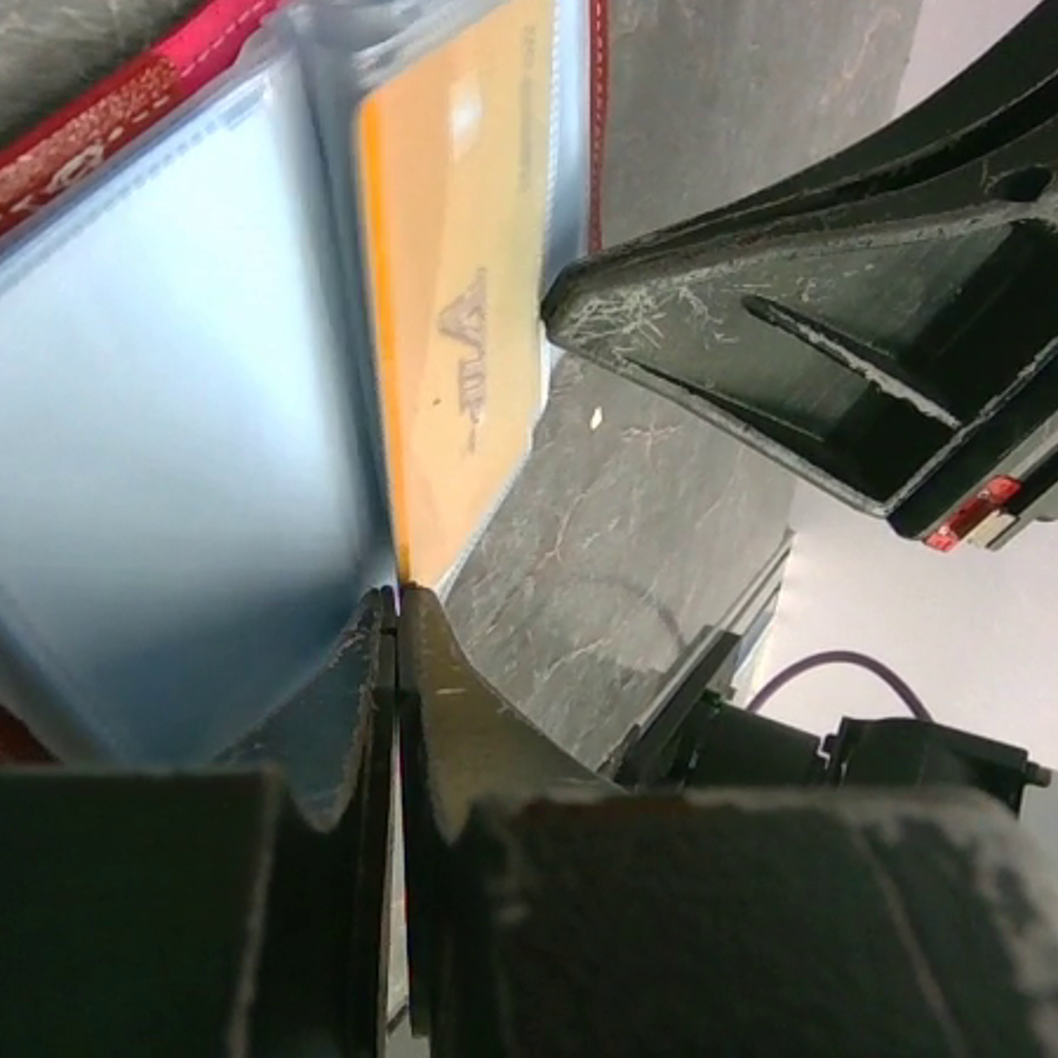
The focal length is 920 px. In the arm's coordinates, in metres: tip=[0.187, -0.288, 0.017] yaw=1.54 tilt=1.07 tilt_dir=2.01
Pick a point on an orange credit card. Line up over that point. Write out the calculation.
Orange credit card: at (454, 135)
Where the gripper would land: (334, 596)
Error right in the picture ≈ 0.010 m
Error up in the picture ≈ 0.072 m
Picture right, in the arm's axes = (cos(yaw), sin(yaw)) = (cos(1.54), sin(1.54)) = (0.031, 1.000)
Picture up, in the arm's axes = (-sin(yaw), cos(yaw)) = (-1.000, 0.031)
Move = error right × picture right + error up × picture up = 0.010 × (0.031, 1.000) + 0.072 × (-1.000, 0.031) = (-0.072, 0.012) m
Target = tip + move = (0.187, -0.288) + (-0.072, 0.012) = (0.115, -0.276) m
Length of the move = √((-0.072)² + 0.012²) = 0.073 m
Lined up to begin with (within 0.02 m)? 0.073 ≥ 0.02, so no
